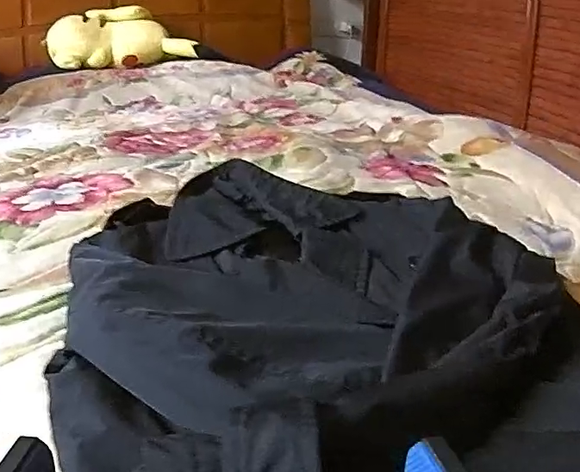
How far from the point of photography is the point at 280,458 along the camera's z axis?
18.6cm

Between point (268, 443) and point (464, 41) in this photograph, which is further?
point (464, 41)

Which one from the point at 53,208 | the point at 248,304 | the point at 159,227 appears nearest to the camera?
the point at 248,304

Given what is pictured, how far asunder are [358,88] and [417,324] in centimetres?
123.7

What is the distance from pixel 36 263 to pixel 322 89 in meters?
1.06

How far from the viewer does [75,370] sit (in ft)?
0.95

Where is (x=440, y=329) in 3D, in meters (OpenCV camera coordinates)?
(0.106, 0.062, 0.359)

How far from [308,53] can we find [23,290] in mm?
1429

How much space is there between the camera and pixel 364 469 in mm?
205

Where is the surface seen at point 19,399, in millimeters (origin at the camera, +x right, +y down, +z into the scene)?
(-167, 98, 288)

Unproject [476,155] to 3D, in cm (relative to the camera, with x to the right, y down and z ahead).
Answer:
(30.1, -13.5, 82.3)

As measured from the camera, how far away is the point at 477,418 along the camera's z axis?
0.26m

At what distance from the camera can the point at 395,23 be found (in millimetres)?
1569

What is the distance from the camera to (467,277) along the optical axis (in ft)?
1.39

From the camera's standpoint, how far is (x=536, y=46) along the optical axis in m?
1.08

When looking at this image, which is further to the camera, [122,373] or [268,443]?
[122,373]

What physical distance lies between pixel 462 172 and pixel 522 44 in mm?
560

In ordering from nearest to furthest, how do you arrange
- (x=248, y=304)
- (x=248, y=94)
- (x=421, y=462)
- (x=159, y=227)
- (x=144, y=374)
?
(x=421, y=462) < (x=144, y=374) < (x=248, y=304) < (x=159, y=227) < (x=248, y=94)

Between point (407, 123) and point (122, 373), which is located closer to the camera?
point (122, 373)

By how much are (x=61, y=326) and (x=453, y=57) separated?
128.6cm

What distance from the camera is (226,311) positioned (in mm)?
355

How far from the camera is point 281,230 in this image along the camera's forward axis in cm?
51.5

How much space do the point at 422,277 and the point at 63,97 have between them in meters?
1.17
